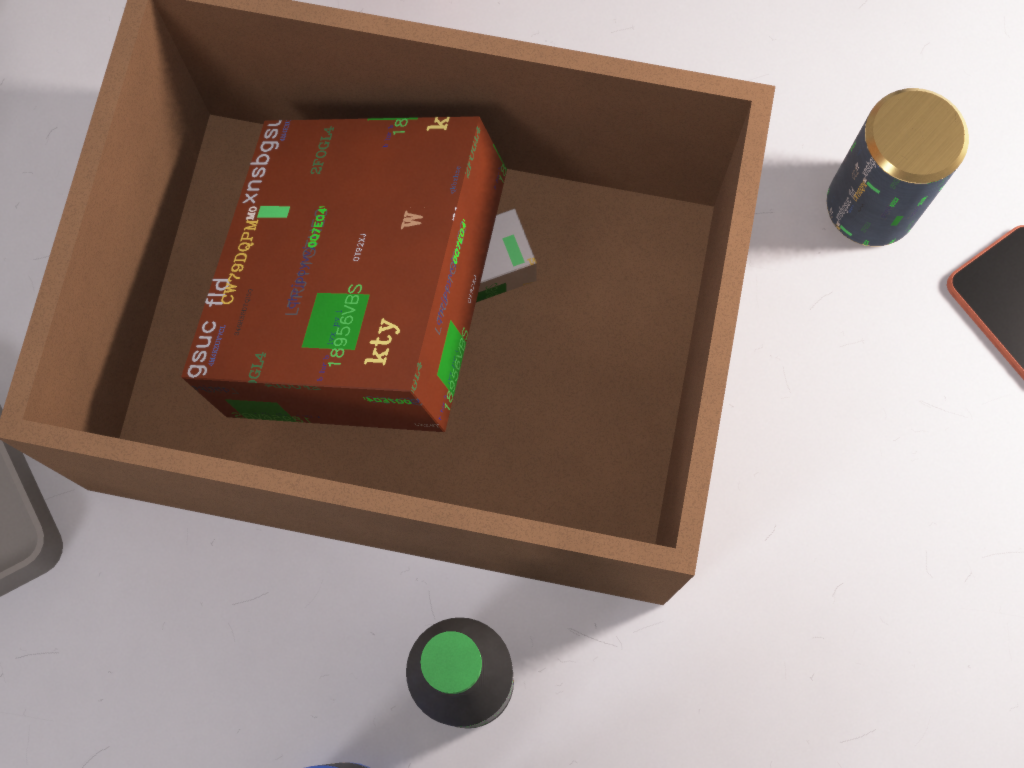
Input: depth of the can
[millimetres] A rough figure will do. Just the number.
Output: 857
Input: I'm about to grab the box at pixel (350, 273). How wide is it in millimetres? A rough figure will do. Just the number.
Output: 168
Input: Work out how far the box at pixel (350, 273) is from the camera's viewpoint. [millimetres] A rough figure will do. Just the number.
Output: 844
Input: i wonder if the bottle at pixel (460, 673) is wider than 80 millimeters
Yes or no?
Output: no
Input: Let's figure out how wide the can is. [millimetres] A rough figure will do. Just the number.
Output: 65
